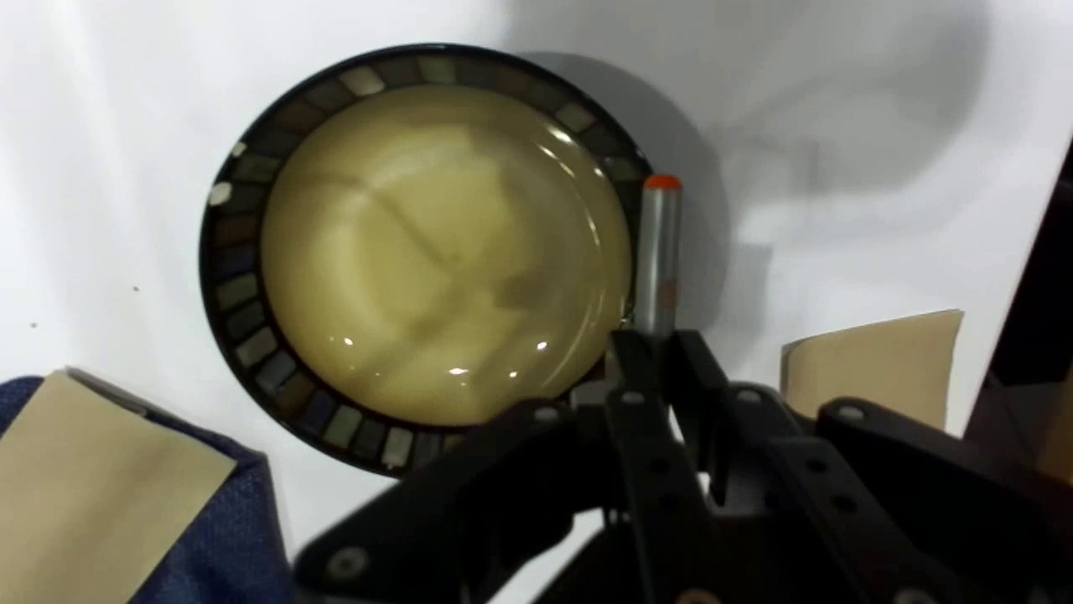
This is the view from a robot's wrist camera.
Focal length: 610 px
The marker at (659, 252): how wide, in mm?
Just about 11 mm.

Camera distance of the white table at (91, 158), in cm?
Depth: 27.9 cm.

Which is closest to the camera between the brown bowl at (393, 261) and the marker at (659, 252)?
The marker, I think.

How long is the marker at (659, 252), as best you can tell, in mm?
Approximately 42 mm.

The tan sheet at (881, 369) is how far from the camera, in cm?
I'd say 36.4 cm.

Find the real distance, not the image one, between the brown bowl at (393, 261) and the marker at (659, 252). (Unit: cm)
Around 17.7 cm.

